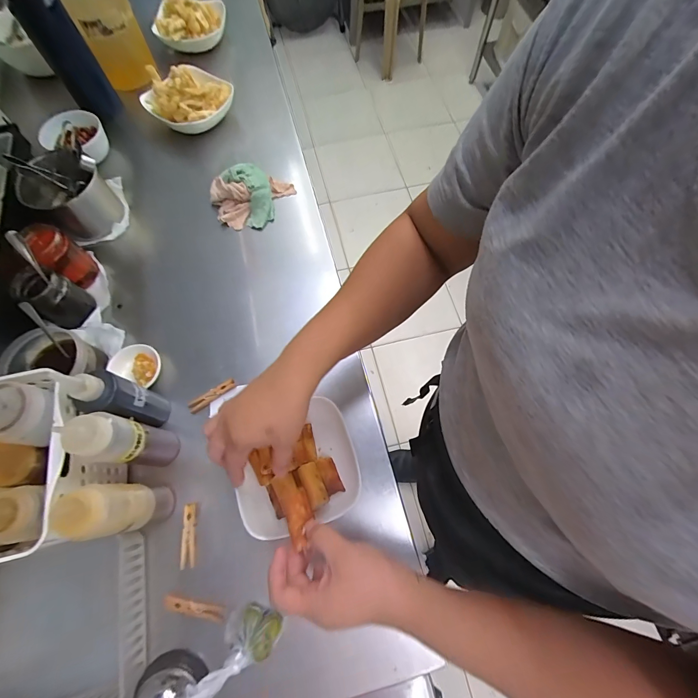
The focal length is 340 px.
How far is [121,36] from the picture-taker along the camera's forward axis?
2.146 feet

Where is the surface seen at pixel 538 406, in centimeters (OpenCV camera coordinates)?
(10.3, 3.1, 18.8)

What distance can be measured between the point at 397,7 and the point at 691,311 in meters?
2.337

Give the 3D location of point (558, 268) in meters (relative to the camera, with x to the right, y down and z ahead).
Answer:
(0.114, -0.044, 0.187)

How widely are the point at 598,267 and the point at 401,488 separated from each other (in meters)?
1.181

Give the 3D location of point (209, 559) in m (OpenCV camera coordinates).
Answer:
(-0.191, 0.288, 0.471)

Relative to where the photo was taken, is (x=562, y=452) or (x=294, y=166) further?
(x=294, y=166)

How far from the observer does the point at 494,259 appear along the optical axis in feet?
0.699

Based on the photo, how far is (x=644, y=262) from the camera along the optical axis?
0.161 meters

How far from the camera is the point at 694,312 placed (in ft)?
0.460

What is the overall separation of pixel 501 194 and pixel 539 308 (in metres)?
0.082

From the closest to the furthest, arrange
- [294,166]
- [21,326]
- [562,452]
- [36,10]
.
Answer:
1. [562,452]
2. [21,326]
3. [36,10]
4. [294,166]

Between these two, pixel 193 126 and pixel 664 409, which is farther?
pixel 193 126

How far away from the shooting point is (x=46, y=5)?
0.558m

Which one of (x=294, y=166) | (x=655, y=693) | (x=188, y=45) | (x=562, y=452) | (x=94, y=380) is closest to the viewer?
(x=562, y=452)

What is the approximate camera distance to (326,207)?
5.507 ft

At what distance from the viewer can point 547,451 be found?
0.599 feet

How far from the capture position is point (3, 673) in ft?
1.261

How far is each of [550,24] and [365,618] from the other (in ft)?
1.393

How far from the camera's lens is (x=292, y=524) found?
1.114ft

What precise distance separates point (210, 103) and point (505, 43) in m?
1.921

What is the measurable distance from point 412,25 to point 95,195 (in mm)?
2200
